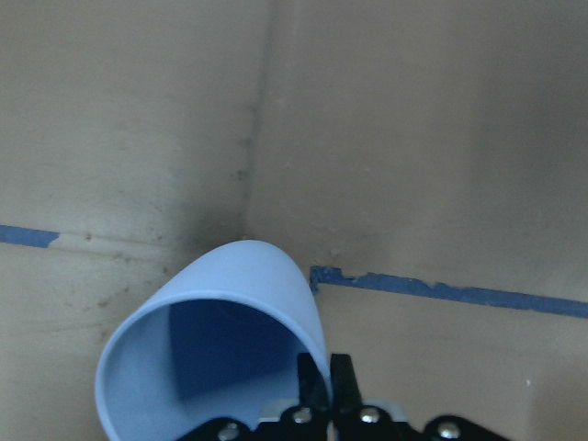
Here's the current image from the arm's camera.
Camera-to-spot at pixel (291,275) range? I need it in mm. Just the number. 215
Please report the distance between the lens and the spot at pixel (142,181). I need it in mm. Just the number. 244
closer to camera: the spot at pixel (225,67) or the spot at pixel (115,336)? spot at pixel (115,336)
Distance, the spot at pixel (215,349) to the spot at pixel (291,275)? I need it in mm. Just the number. 56
